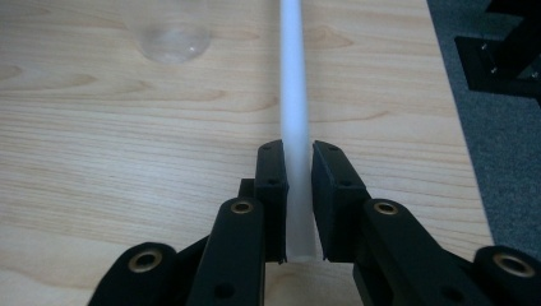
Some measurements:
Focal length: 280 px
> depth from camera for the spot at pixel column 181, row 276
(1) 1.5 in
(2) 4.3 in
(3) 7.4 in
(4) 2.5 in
4
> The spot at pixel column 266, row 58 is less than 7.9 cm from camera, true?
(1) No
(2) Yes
1
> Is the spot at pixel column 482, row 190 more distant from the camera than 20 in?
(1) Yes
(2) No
1
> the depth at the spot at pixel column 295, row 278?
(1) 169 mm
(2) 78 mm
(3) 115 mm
3
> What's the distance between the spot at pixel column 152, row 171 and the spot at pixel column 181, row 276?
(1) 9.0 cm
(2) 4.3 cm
1
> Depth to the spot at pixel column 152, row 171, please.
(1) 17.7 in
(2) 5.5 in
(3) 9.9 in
2
